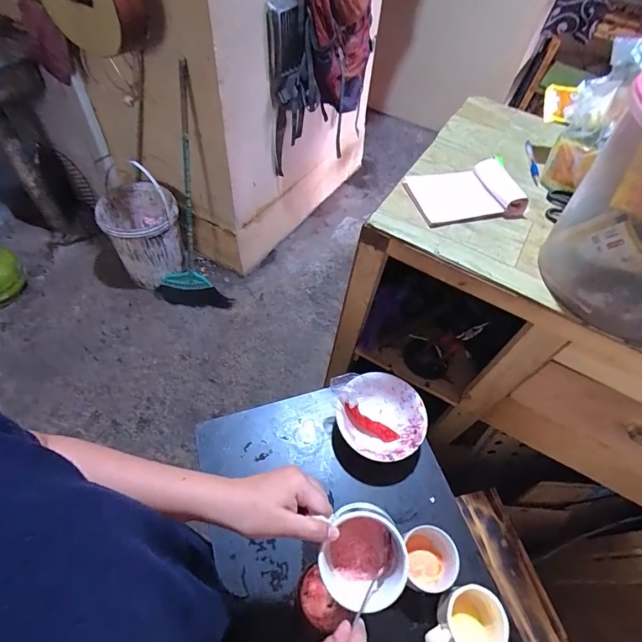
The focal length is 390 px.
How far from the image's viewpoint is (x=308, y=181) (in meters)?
1.831

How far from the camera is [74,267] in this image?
5.373 ft

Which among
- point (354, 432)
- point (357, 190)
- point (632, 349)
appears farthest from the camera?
point (357, 190)

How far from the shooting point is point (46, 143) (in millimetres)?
1576

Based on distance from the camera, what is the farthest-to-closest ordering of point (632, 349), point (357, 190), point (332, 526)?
point (357, 190) → point (632, 349) → point (332, 526)

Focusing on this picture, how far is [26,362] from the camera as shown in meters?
1.463

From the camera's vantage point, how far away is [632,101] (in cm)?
38.8

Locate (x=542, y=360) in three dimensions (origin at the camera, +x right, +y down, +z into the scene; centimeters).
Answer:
(33.8, 6.0, 59.0)

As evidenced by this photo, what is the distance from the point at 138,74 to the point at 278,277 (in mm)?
871

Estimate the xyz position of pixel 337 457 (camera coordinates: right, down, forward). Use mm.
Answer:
(29, 240, 682)

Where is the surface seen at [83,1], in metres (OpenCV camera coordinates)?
(-0.610, -0.820, 0.993)

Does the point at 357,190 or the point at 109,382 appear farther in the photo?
the point at 357,190

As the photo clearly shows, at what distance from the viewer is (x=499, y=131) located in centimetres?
77.3

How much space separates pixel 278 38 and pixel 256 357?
1.142 m

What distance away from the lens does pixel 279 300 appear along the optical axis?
66.60 inches

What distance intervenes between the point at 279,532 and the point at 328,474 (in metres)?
0.299

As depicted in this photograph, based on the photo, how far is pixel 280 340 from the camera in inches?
61.64

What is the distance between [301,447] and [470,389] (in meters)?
0.333

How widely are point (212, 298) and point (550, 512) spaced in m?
1.343

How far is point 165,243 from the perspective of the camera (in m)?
1.476

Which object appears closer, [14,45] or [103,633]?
[103,633]

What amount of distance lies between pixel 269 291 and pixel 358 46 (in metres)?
0.965
